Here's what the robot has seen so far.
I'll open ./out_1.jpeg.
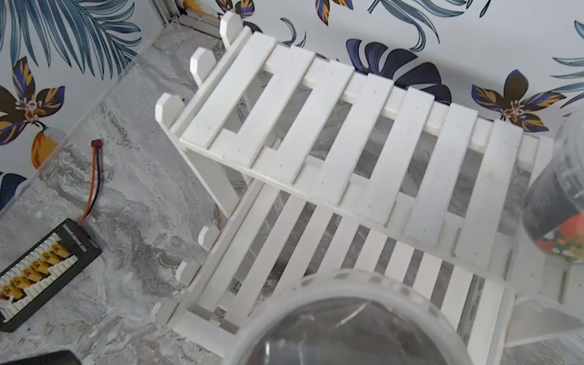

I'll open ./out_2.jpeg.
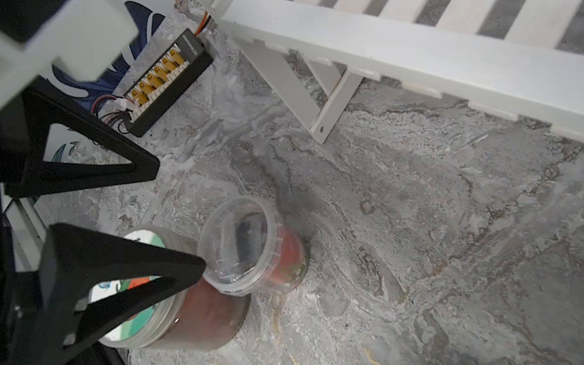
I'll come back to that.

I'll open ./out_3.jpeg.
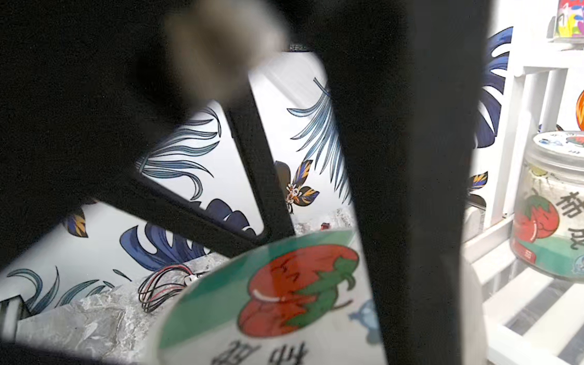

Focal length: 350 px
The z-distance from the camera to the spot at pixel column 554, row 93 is 10.9 inches.
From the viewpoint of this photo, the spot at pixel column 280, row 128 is 25.7 inches away.
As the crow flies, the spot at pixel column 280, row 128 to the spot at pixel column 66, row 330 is 16.1 inches.
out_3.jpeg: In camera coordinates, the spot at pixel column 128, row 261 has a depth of 23.0 inches.
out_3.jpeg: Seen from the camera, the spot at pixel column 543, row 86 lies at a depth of 10.3 inches.
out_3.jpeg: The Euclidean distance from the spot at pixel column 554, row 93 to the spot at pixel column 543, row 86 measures 1.2 inches.
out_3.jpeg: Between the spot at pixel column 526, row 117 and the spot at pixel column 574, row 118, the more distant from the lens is the spot at pixel column 574, row 118.
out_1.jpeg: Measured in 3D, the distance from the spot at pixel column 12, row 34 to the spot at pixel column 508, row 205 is 26.7 inches.
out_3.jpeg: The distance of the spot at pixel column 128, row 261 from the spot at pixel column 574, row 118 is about 28.8 inches.
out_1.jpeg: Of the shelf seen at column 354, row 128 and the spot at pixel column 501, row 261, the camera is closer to the spot at pixel column 501, row 261.
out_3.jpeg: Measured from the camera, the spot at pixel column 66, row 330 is 17.7 inches away.
